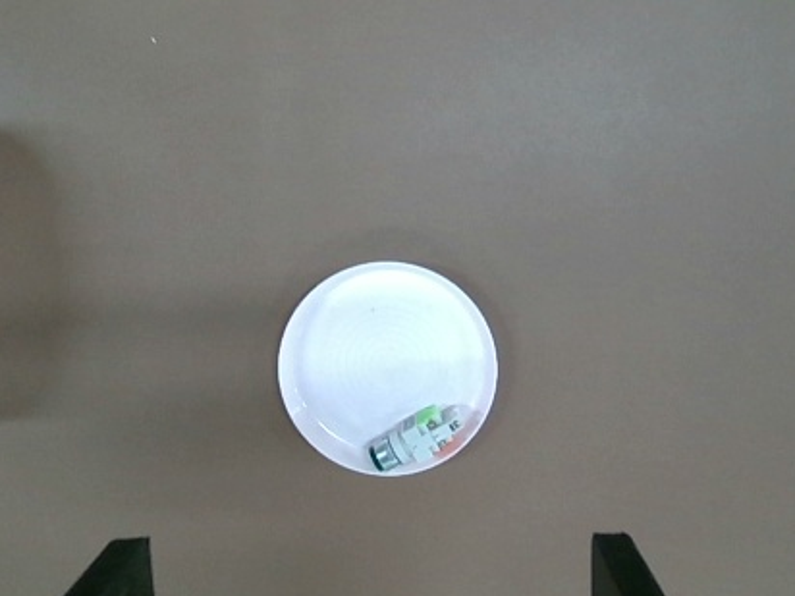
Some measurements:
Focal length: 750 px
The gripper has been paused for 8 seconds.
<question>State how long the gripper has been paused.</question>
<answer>The gripper has been paused for 8 seconds.</answer>
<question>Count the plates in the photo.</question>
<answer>One plate.</answer>
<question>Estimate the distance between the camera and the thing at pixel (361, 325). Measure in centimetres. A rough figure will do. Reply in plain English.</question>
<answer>64 centimeters from the camera.</answer>
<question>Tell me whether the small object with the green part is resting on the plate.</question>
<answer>Yes, it is.</answer>
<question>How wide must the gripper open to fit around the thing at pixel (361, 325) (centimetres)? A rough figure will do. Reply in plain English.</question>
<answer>Just about 19 centimeters.</answer>
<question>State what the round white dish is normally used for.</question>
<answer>It is normally used for holding or serving food.</answer>
